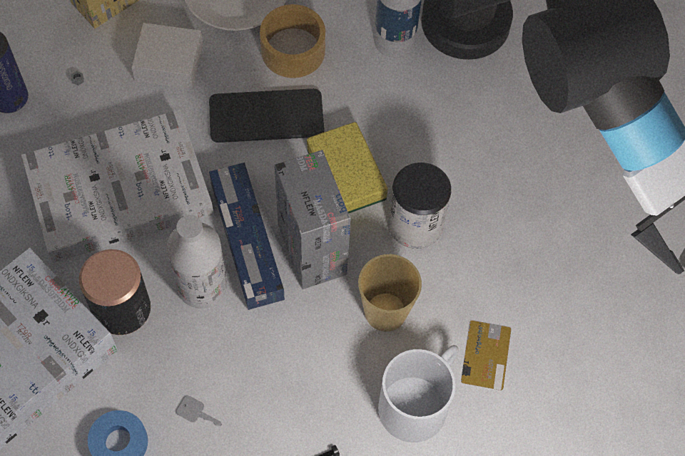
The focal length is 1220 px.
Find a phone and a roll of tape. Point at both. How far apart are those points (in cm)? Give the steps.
Phone: at (265, 115), depth ≈ 168.3 cm
Roll of tape: at (113, 425), depth ≈ 148.2 cm
Gap across the image ≈ 43.0 cm
Depth gap = 168.3 − 148.2 = 20.1 cm
Distance = √(gap across the image² + depth gap²) = √(43.0² + 20.1²) = 47.5 cm
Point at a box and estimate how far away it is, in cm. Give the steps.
Position in the image: (247, 236)
Edge pixels: (227, 167), (267, 304)
Size in pixels = √((267 − 227)² + (304 − 167)²) = 143 px
Actual size ≈ 19.5 cm
Depth = focal length × actual size / size in pixels = 1220 × 19.5 / 143 = 166.4 cm
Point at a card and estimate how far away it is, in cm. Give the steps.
Position in the image: (486, 355)
Edge pixels: (481, 386), (491, 324)
Size in pixels = √((491 − 481)² + (386 − 324)²) = 63 px
Actual size ≈ 8.4 cm
Depth = focal length × actual size / size in pixels = 1220 × 8.4 / 63 = 162.7 cm
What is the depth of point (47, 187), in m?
1.599
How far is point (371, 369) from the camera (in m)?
1.539
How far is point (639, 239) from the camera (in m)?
1.224
